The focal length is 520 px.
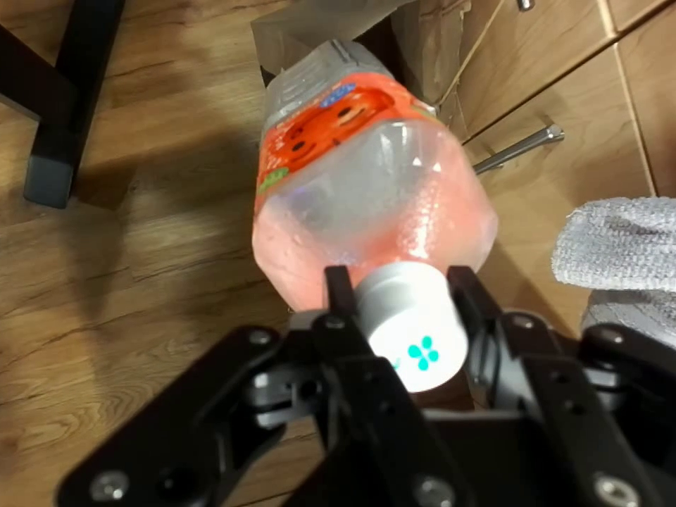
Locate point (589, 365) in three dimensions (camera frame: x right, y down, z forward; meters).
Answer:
(0.057, 0.026, 0.121)

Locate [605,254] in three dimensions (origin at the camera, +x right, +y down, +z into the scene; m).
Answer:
(0.176, 0.001, 0.353)

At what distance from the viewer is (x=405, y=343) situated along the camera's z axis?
0.488 ft

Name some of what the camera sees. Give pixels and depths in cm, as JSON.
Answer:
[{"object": "grey towel", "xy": [665, 250], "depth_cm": 30.6}]

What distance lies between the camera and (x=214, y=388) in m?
0.10

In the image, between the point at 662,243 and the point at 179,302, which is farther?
the point at 179,302

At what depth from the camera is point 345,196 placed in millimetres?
184

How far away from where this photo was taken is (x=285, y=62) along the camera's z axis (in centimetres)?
59.8

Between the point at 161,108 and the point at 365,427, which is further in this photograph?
the point at 161,108

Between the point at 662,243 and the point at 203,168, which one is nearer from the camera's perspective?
the point at 662,243

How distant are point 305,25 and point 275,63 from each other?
93 mm

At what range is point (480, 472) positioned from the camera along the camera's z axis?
0.277 ft

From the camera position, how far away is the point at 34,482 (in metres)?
0.97

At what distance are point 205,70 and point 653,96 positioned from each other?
2.783ft

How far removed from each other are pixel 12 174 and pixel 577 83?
988 mm

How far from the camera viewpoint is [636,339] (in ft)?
0.40

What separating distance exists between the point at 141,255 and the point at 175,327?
0.518 feet

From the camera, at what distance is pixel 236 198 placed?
101.3 centimetres
